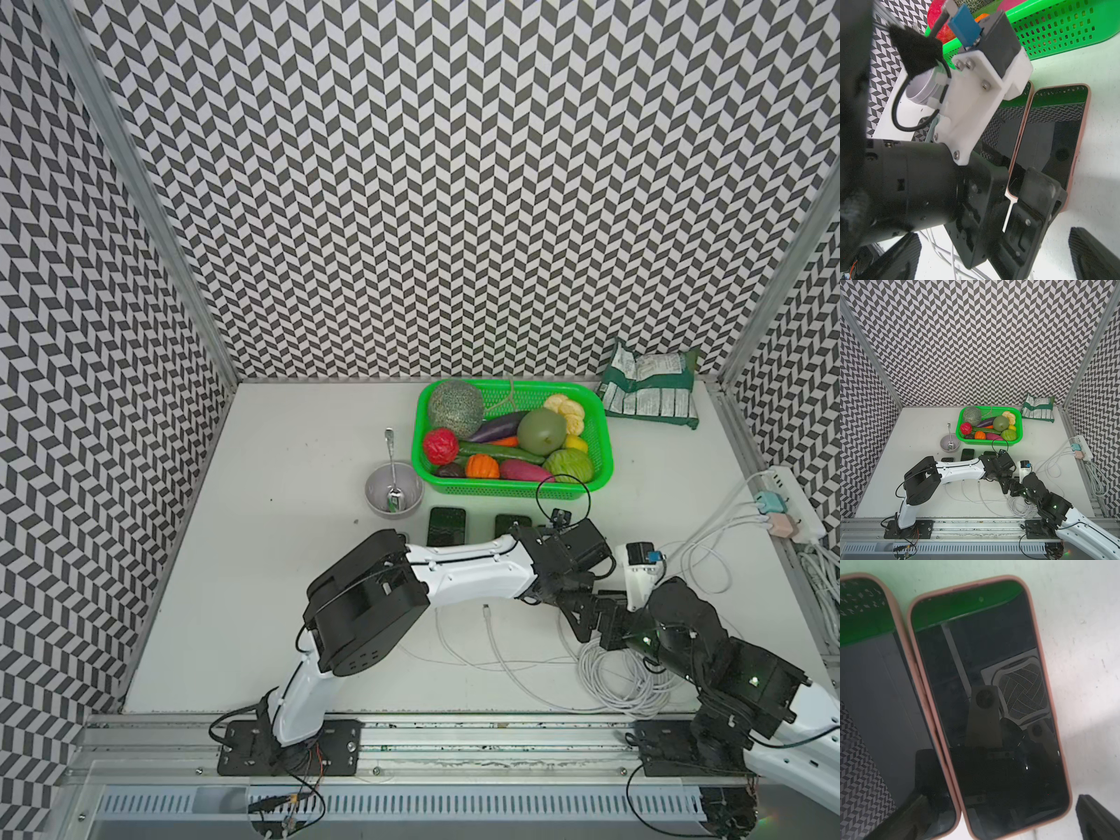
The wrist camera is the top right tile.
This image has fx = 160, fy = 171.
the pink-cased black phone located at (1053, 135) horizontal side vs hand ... Right
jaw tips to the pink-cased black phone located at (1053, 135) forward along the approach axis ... 4 in
